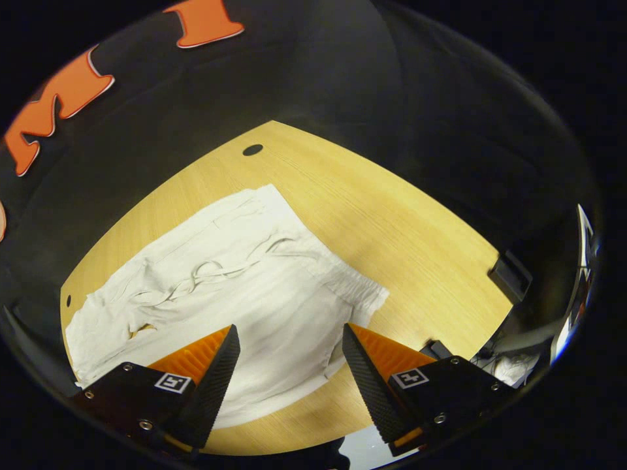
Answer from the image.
Find how much deeper the drawstring at pixel <217, 267> is than the elastic waistband at pixel <351, 284> in this image. Report lengths in inches.
1.5 inches.
please estimate depth for the spot at pixel <389, 302>
Report lengths in inches.
9.1 inches.
closer one? the spot at pixel <247, 130> / the spot at pixel <322, 382>
The spot at pixel <322, 382>.
